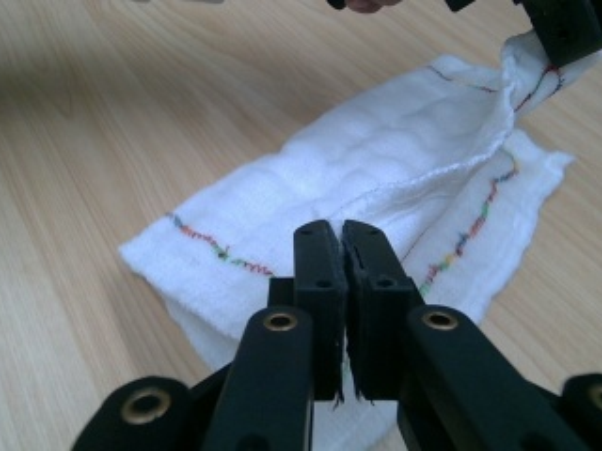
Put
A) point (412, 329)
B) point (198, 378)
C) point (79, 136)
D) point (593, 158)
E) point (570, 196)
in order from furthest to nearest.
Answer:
1. point (593, 158)
2. point (570, 196)
3. point (79, 136)
4. point (198, 378)
5. point (412, 329)

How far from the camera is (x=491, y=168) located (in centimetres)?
25.9

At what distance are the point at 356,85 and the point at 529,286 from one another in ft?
0.591

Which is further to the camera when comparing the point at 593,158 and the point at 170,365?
the point at 593,158

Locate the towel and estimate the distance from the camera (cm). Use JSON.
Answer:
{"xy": [356, 170], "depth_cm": 23.1}

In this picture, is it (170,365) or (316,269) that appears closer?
(316,269)

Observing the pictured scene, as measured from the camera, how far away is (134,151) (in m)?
0.230

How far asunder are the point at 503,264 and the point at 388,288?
17.1 centimetres

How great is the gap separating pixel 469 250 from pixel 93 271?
0.619 ft

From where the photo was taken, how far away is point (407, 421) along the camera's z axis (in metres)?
0.073

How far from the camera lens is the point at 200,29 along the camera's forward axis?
0.313m

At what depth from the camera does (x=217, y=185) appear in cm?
21.9

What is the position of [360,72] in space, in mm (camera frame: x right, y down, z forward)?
(46, -118, 313)

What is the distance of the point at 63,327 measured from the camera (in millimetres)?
168

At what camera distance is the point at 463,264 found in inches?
8.42

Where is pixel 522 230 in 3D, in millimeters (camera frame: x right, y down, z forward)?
(129, 3, 236)

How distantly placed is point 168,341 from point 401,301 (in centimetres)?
12.6

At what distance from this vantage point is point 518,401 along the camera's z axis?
5.3cm
